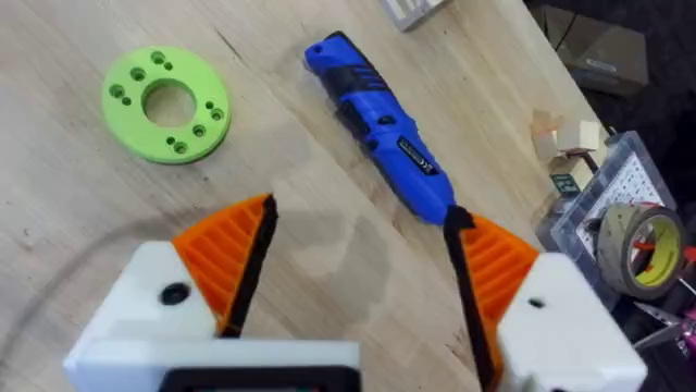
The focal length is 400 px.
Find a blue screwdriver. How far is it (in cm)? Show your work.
Position in the image: (380, 114)
Edge pixels: (361, 146), (404, 113)
Apparent span = √((404 − 361)² + (146 − 113)²) = 54 px
Physical span ≈ 4.9 cm
Depth = focal length × physical span / apparent span = 400 × 4.9 / 54 = 36.3 cm
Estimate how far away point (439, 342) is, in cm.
41.1
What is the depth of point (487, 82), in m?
0.450
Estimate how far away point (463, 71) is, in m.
0.437
